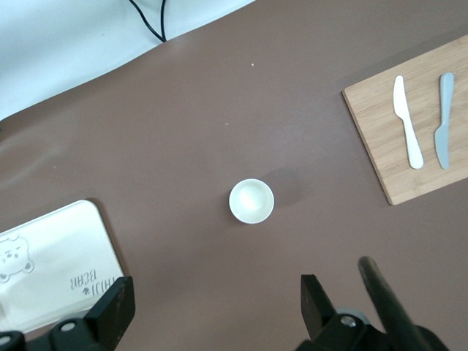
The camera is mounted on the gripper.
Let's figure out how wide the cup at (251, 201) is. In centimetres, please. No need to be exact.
My estimate is 8 centimetres.
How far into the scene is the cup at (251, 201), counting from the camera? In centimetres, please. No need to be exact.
About 49 centimetres.
